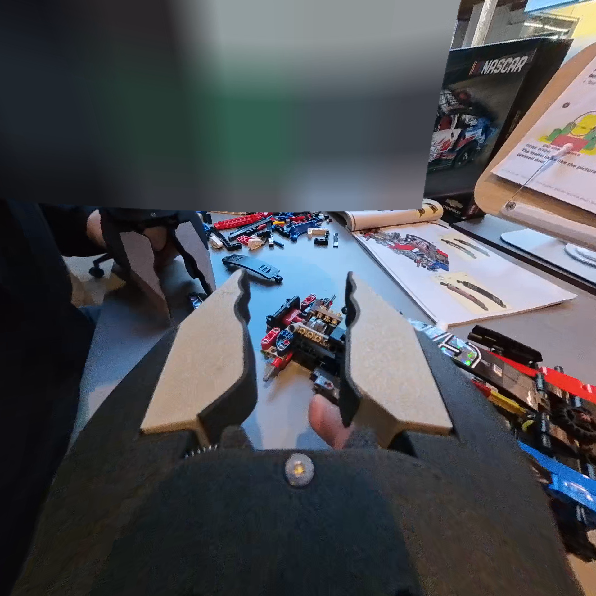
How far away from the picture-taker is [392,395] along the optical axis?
0.069m

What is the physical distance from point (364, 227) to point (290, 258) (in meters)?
0.163

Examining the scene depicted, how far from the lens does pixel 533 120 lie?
0.364 meters

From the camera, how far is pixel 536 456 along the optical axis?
0.435 ft

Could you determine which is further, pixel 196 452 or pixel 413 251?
pixel 413 251

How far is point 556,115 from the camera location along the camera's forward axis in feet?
1.135

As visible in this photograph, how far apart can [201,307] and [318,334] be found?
12.9 centimetres

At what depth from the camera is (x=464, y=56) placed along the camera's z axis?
1.461 ft

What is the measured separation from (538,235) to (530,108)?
207 mm

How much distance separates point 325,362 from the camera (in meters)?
0.222

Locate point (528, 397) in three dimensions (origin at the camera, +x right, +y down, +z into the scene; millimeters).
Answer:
(135, 58, 147)

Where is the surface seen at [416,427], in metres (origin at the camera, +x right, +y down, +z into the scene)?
(0.029, 0.032, 0.062)

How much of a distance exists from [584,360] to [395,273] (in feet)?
0.660

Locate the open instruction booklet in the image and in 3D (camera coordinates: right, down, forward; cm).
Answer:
[451, 267], at (22.5, -4.4, 36.6)

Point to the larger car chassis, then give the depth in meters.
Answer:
(532, 393), 0.150 meters

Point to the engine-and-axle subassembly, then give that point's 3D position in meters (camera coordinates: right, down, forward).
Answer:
[306, 335], at (0.007, 0.033, 0.219)

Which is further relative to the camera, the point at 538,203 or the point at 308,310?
the point at 538,203

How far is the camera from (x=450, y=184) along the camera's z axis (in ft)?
1.711

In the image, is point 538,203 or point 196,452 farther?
point 538,203

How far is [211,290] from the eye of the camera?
0.292 meters
